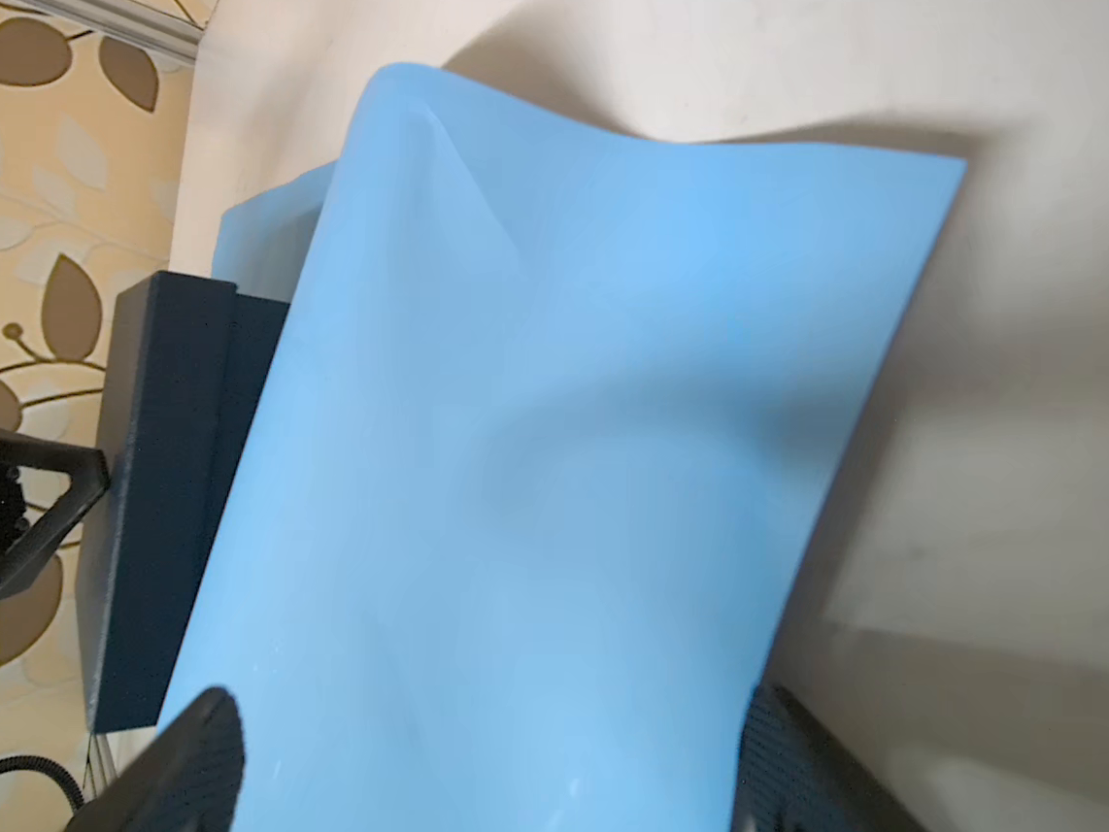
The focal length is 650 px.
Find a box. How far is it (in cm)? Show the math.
Pixel: (164, 490)
Edges: (84, 679), (211, 281)
Size in pixels = sqrt((211 - 84)^2 + (679 - 281)^2) = 418 px
Actual size ≈ 12.5 cm
Distance from the camera = focal length * actual size / size in pixels = 650 * 12.5 / 418 = 19.4 cm
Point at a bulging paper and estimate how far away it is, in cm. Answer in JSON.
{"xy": [547, 442], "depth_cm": 13.4}
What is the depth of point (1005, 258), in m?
0.082
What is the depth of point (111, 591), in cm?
19.3
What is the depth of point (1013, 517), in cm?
8.0
